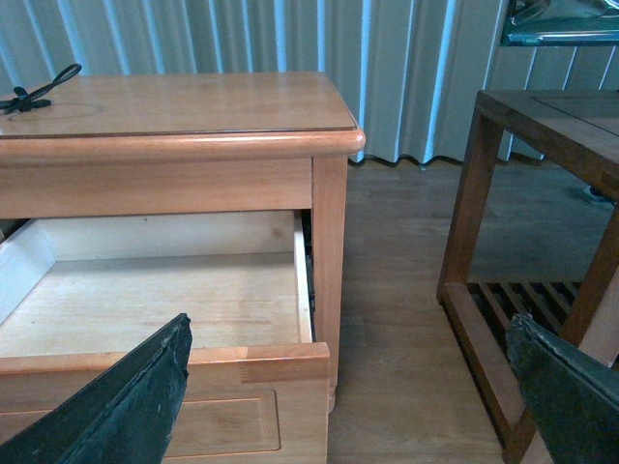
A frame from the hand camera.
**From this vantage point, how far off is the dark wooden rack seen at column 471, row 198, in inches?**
30.0 in.

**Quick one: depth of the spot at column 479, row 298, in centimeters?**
Close to 86.6 cm.

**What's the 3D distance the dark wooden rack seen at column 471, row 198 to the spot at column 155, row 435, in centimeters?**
They're about 77.4 cm apart.

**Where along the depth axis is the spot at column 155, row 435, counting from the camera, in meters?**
0.083 m or so.

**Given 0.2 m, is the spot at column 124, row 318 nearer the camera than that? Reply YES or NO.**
NO

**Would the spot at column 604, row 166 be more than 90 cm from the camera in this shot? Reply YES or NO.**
NO

